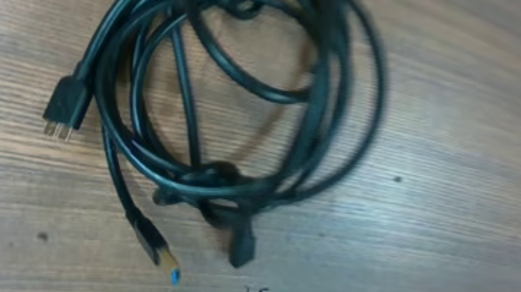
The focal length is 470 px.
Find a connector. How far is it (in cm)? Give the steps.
Pixel: (65, 112)
Opposite edges: (49, 101), (83, 116)
Span in pixels = √((83 − 49)² + (116 − 101)²) = 37 px
Physical span ≈ 1.5 cm
Depth = focal length × physical span / span in pixels = 470 × 1.5 / 37 = 19.1 cm
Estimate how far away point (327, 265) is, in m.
0.309
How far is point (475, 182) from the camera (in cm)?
35.1
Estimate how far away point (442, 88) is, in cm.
32.1
